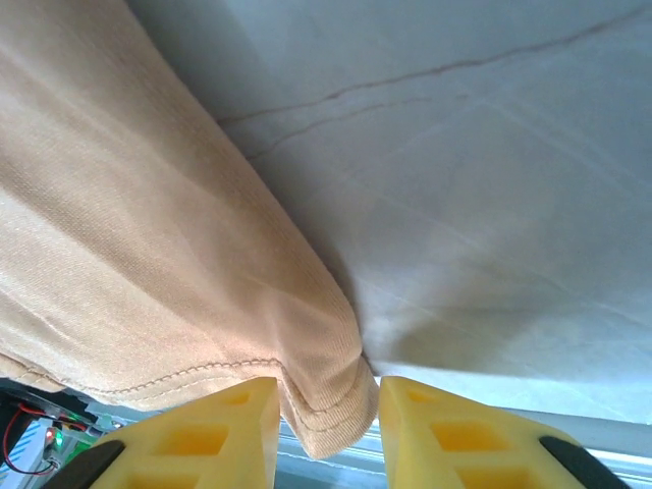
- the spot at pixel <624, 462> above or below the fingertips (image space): below
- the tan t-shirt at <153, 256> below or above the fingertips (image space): above
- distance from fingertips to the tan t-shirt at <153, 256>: 5.0 cm
